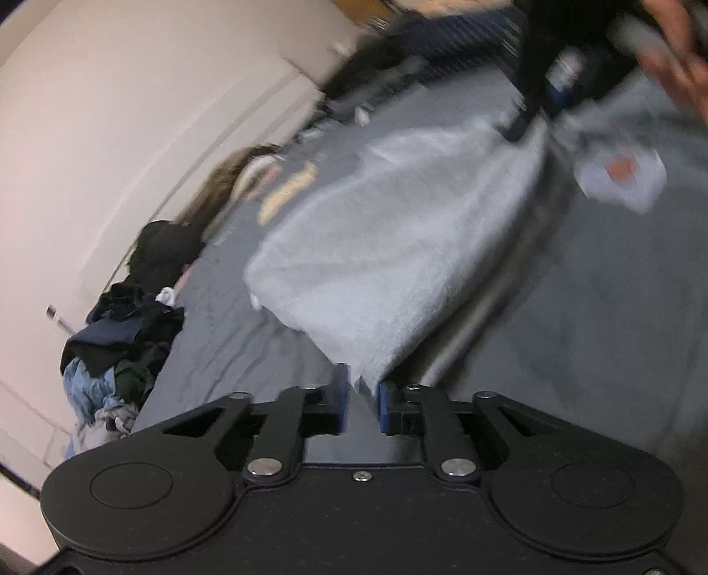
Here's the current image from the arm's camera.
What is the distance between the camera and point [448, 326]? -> approximately 16.8 cm
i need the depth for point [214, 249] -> approximately 101.1 cm
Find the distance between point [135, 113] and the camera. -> approximately 126.9 cm
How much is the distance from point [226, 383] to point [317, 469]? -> approximately 31.1 cm
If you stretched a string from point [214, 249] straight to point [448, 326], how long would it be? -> approximately 100.8 cm
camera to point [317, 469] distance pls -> approximately 6.2 cm
